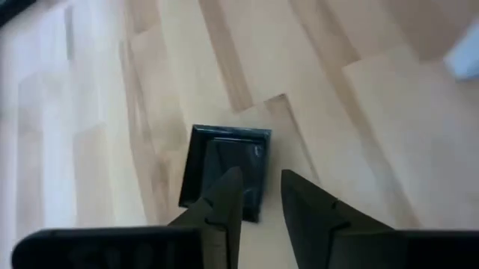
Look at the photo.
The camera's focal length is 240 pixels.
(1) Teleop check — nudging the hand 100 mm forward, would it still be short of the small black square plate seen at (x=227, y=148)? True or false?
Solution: False
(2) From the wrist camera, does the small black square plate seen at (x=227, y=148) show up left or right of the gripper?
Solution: Left
